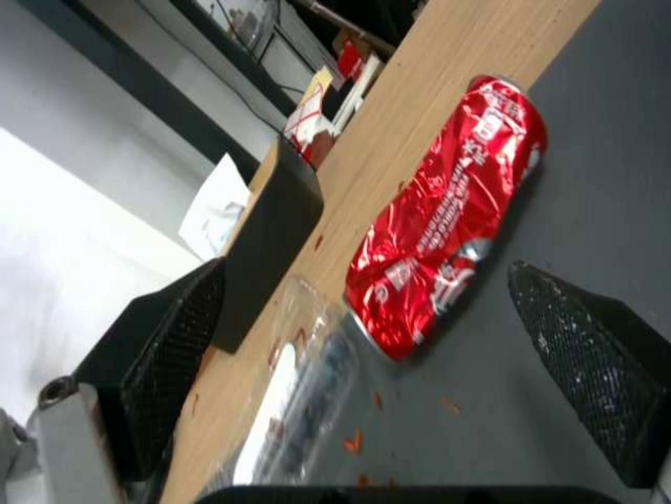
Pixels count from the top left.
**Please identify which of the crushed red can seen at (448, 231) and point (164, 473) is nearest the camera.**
crushed red can seen at (448, 231)

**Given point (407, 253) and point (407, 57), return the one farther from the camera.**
point (407, 57)

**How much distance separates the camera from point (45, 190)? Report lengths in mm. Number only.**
469

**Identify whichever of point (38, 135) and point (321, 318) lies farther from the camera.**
point (38, 135)

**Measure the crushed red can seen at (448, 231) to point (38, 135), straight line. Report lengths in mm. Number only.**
560

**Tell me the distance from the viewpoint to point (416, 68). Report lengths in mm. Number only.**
390

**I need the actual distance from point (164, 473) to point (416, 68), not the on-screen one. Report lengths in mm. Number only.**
567

